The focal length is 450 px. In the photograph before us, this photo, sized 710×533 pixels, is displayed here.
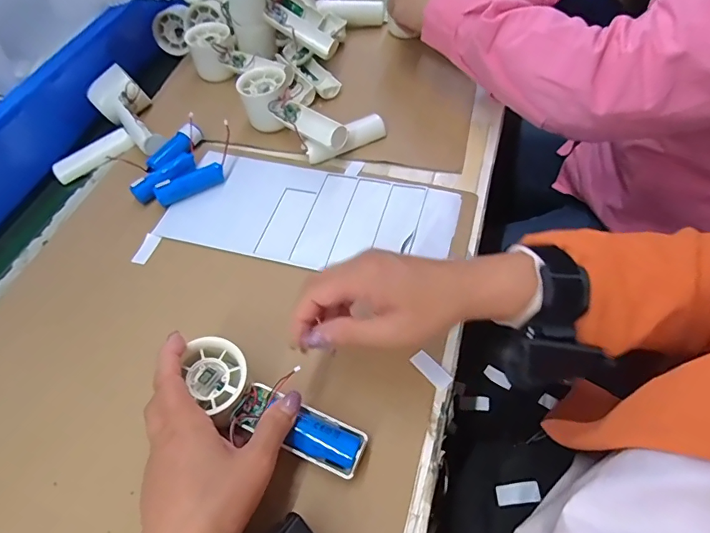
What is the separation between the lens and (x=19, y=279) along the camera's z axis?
1.480 feet

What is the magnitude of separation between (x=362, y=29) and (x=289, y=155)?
259 mm

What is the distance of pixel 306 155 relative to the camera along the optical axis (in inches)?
20.06

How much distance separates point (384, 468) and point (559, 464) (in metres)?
0.159

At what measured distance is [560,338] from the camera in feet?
1.033

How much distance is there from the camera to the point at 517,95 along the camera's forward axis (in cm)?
45.2

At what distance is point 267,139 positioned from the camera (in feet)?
1.785

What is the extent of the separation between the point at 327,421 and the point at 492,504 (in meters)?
0.171

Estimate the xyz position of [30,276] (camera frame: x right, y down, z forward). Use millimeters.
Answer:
(-327, 10, 457)

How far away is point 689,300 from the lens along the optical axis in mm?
298

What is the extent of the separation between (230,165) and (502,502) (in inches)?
17.02

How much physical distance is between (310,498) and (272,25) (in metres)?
0.537

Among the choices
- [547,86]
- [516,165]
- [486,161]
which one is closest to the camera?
[547,86]

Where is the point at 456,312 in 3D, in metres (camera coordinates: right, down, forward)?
(0.066, 0.030, 0.295)

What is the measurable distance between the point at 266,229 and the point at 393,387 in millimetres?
206

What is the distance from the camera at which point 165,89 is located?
23.97 inches

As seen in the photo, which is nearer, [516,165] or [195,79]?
[195,79]

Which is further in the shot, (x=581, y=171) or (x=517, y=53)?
(x=581, y=171)

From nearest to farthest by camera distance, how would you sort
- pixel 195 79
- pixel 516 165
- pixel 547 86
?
pixel 547 86 → pixel 195 79 → pixel 516 165

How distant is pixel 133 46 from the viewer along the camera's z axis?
2.192 feet

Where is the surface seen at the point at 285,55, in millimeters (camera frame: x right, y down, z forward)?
(-91, -276, 594)

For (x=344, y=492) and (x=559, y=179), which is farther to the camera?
(x=559, y=179)

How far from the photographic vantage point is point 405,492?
32.4 centimetres
